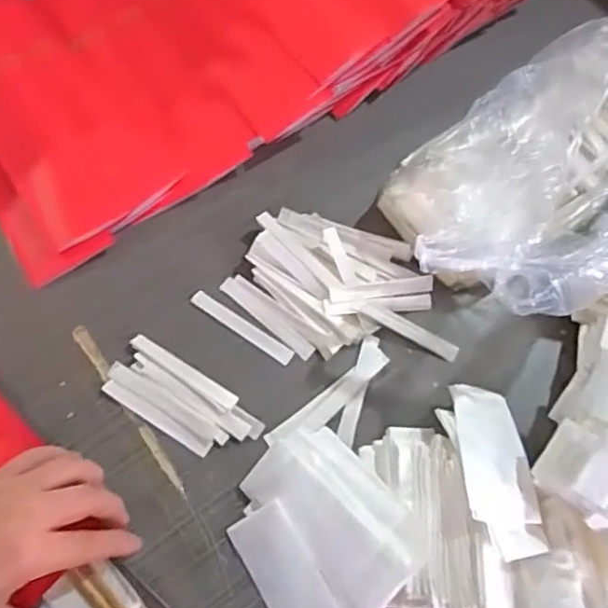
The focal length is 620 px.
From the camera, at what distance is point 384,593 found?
40.1cm

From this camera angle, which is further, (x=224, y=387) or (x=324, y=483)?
(x=224, y=387)

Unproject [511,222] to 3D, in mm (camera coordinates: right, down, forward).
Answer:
(147, -59, 456)

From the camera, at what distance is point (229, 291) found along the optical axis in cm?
50.0

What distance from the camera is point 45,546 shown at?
0.353 metres

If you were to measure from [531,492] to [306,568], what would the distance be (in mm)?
162

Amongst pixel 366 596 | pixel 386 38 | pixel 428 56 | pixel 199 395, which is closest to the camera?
pixel 366 596

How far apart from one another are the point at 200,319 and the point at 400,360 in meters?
0.162

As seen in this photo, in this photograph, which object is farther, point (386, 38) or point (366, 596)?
point (386, 38)

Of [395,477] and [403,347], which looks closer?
[395,477]

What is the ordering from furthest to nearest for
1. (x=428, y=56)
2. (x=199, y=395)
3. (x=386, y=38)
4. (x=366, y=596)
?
(x=428, y=56)
(x=386, y=38)
(x=199, y=395)
(x=366, y=596)

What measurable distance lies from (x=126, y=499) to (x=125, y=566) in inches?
1.70

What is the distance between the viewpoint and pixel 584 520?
0.421 meters

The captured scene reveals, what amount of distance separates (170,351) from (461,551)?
0.809 ft

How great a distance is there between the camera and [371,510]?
42.0 centimetres

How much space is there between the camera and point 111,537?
1.268 feet

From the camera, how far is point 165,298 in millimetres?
490

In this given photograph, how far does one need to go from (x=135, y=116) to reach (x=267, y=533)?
367mm

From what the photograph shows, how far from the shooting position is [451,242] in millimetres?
451

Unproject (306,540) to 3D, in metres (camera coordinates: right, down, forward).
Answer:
(0.000, 0.158, 0.419)

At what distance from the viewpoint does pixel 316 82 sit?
537mm

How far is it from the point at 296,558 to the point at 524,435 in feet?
0.651

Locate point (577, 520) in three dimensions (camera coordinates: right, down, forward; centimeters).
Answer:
(17.9, 14.3, 43.0)
